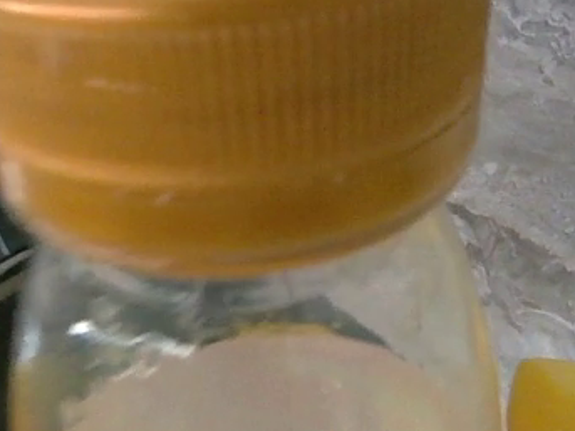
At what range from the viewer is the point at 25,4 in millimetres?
54

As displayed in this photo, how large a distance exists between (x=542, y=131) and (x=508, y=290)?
126 mm

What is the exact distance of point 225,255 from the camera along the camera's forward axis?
65 mm

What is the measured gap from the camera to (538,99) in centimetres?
51.0

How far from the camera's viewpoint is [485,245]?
480 millimetres

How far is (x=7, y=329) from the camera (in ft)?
0.432

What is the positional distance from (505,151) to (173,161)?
0.482 m

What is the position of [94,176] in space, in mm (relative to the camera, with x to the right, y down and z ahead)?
(-18, -4, 61)

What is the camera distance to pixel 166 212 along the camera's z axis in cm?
6.2

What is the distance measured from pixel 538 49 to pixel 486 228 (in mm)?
162

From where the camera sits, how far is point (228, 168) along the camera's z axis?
0.059 m

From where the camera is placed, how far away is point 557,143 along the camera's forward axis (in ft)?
1.581

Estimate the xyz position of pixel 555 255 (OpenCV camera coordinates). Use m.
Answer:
(0.173, 0.025, 0.444)

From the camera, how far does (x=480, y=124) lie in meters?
0.534

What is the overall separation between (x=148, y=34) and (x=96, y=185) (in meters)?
0.017

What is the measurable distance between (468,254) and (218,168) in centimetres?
44.8

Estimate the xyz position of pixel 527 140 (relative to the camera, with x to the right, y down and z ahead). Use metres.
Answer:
(0.178, -0.057, 0.500)
